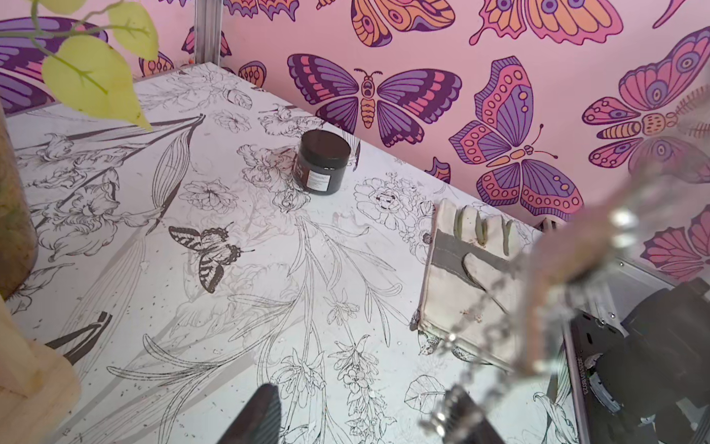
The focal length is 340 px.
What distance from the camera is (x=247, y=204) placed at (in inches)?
16.90

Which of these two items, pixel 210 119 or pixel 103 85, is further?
pixel 210 119

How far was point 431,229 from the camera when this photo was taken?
502 millimetres

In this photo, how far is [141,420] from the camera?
24.8 cm

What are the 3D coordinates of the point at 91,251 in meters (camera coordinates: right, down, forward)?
(-0.244, 0.025, 0.325)

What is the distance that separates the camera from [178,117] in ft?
1.687

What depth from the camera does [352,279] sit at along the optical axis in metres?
0.396

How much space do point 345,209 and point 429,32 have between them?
0.306 metres

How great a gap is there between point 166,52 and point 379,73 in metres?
0.392

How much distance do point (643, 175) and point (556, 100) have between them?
18.2 centimetres

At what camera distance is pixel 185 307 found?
315mm

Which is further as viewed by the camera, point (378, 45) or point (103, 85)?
point (378, 45)

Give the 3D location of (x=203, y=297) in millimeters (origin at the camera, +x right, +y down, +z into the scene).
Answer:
(-141, 65, 326)

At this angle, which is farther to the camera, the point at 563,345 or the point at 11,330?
the point at 563,345

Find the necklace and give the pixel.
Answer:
(577, 256)

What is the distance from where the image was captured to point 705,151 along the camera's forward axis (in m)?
0.486

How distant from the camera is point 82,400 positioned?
9.69 inches

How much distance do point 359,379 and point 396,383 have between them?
1.42 inches
